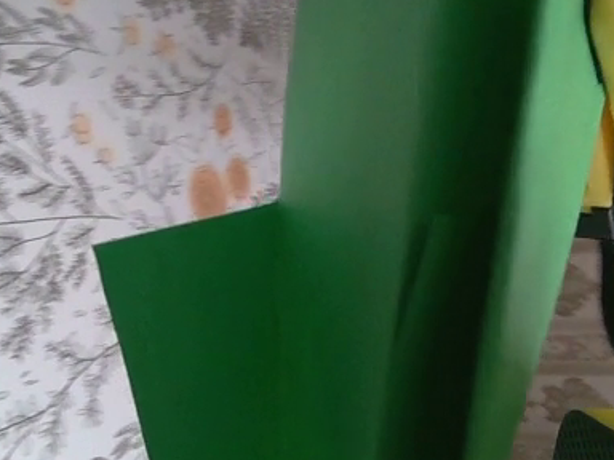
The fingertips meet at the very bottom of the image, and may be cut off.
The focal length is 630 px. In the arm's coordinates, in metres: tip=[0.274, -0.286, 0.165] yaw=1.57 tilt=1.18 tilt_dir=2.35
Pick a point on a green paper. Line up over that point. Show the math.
Green paper: pixel (400, 275)
Spot straight below the gripper: (249, 441)
Error right in the image ≈ -0.007 m (as if seen from straight overhead; perspective puts the point's pixel right of the landing spot)
Error up in the image ≈ 0.022 m
Image right, in the arm's axes = (cos(yaw), sin(yaw)) = (cos(1.57), sin(1.57)) = (0.001, 1.000)
Image up, in the arm's axes = (-sin(yaw), cos(yaw)) = (-1.000, 0.001)
Move = error right * image right + error up * image up = -0.007 * (0.001, 1.000) + 0.022 * (-1.000, 0.001) = (-0.022, -0.007) m
Goal = tip + move = (0.274, -0.286) + (-0.022, -0.007) = (0.252, -0.293) m
Distance to move = sqrt((-0.022)^2 + (-0.007)^2) = 0.023 m
Lined up already (within 0.02 m)? 0.023 >= 0.02, so no
